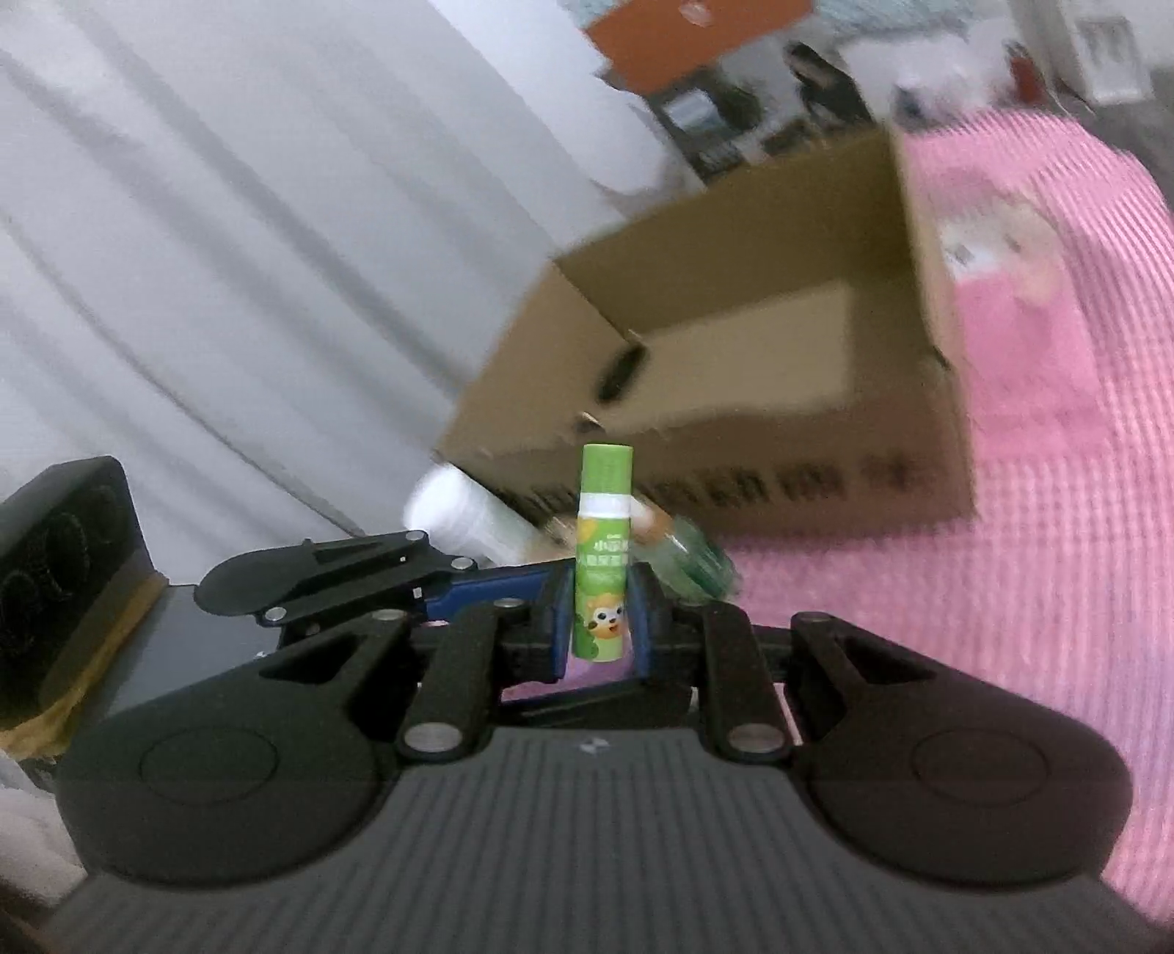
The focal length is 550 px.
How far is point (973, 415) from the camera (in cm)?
24.1
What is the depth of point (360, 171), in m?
1.152
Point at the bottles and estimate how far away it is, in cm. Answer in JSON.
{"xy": [682, 558], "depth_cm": 26.0}
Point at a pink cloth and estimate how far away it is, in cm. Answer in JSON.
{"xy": [1064, 588], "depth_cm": 16.3}
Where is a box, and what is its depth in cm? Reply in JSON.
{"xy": [770, 412], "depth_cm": 19.1}
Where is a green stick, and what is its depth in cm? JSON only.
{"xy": [603, 566], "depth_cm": 11.6}
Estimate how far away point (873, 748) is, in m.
0.051
